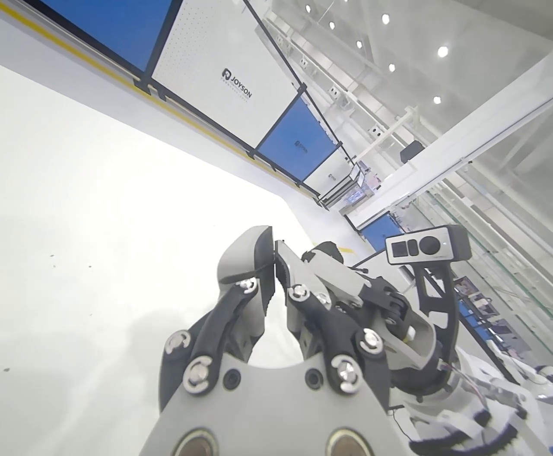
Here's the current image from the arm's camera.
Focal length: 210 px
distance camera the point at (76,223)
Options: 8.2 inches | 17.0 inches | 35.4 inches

8.2 inches

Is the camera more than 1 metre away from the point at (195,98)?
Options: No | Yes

Yes

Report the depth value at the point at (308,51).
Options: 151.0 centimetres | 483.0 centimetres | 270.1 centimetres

483.0 centimetres

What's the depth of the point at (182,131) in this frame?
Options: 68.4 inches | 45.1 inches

68.4 inches

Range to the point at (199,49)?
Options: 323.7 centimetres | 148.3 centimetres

148.3 centimetres

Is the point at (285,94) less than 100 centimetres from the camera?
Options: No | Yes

No

